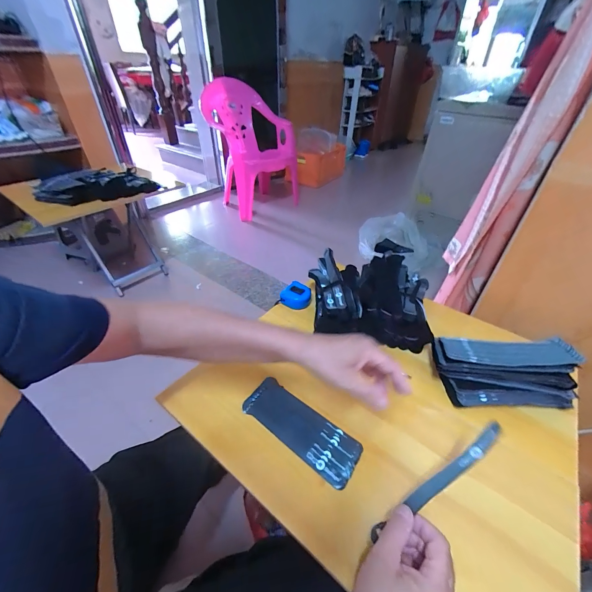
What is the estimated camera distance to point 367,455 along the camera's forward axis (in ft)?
1.447

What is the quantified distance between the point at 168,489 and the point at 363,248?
1.637 m

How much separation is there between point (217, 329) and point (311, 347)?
12.5cm

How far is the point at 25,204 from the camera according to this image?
1.114 meters

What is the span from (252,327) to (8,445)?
0.247 metres

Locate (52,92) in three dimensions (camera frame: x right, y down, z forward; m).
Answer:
(-1.346, -1.124, 1.585)

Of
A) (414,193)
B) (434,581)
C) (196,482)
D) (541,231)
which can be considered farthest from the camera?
(414,193)

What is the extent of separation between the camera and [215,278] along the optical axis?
63.29 inches

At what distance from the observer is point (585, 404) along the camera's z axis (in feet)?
2.119

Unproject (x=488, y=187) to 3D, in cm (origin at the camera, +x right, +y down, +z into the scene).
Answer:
(52.6, -29.7, 78.3)

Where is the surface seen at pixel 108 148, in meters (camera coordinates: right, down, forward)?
(-1.178, -0.932, 1.808)

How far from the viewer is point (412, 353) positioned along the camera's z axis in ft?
1.967

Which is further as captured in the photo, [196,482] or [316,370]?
[196,482]

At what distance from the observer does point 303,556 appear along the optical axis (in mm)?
405

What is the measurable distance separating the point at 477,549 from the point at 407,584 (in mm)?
157

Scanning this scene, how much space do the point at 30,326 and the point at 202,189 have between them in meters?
2.662

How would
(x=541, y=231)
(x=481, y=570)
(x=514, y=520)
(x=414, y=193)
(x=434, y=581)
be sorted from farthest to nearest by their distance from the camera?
(x=414, y=193) > (x=541, y=231) > (x=514, y=520) > (x=481, y=570) > (x=434, y=581)

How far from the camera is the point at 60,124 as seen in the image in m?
1.686

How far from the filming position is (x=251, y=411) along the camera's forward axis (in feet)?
1.596

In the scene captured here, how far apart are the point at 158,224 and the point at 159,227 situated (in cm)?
4.5

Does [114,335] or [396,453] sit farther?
[396,453]

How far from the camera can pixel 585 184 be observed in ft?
1.742

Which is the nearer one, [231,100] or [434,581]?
[434,581]
